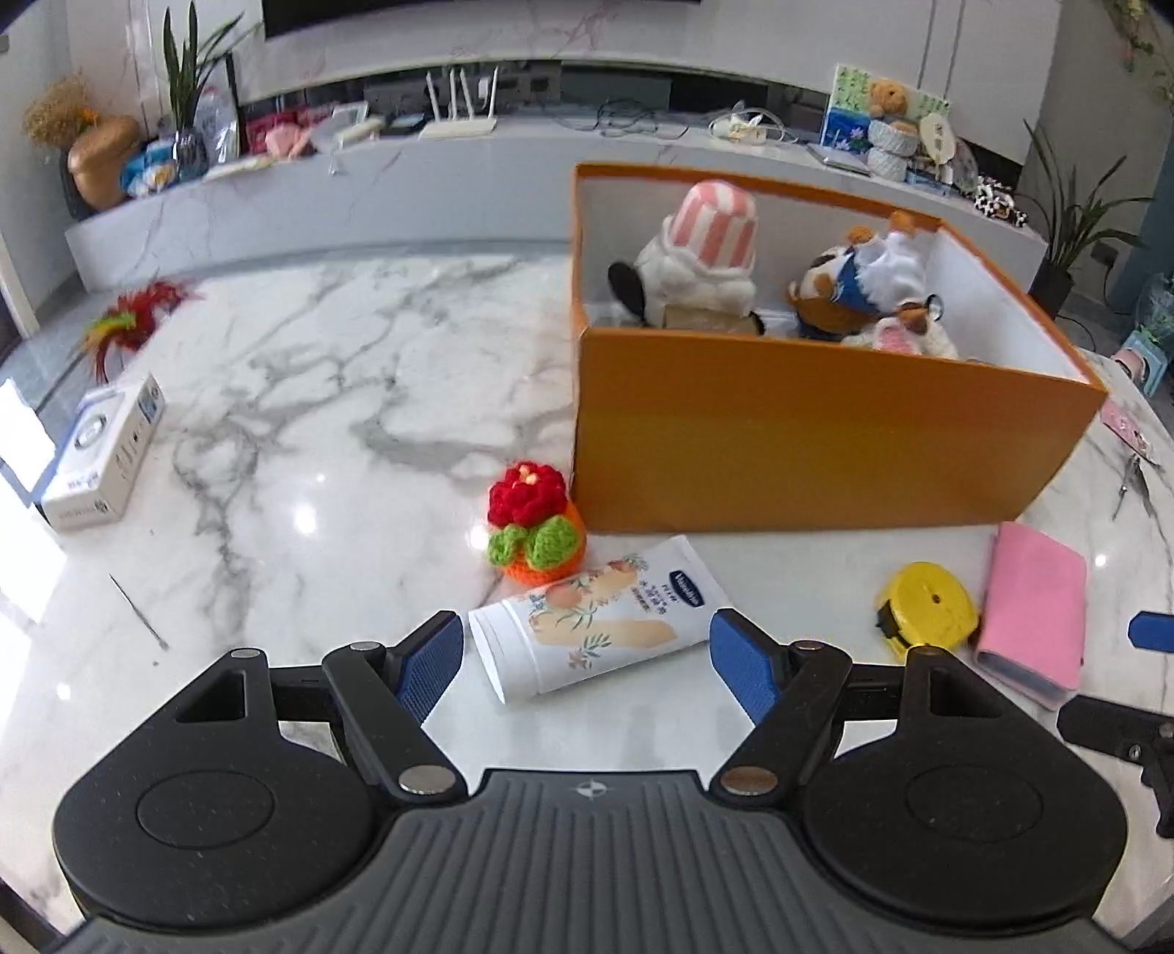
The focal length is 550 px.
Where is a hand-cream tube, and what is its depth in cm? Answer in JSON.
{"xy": [594, 635], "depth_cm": 19.4}
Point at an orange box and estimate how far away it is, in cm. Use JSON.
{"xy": [807, 439], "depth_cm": 20.9}
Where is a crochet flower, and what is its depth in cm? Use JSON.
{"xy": [532, 518], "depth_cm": 19.9}
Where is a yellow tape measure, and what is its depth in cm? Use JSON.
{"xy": [928, 609], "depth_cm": 21.3}
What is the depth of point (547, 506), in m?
0.202
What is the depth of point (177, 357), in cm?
33.2
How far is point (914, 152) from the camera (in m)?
1.089
